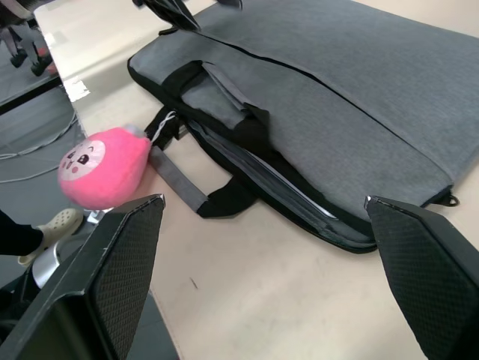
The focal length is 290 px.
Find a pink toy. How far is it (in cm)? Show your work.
Position in the image: (100, 172)
Endpoints: (68, 196), (148, 140)
Size in the image = √((148 - 68)² + (196 - 140)²) = 98 px
Real size ≈ 8.9 cm
Distance from the camera = focal length × real size / size in the image = 290 × 8.9 / 98 = 26.3 cm
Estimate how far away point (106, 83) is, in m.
0.426
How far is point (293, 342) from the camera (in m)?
0.202
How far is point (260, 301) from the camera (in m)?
0.221
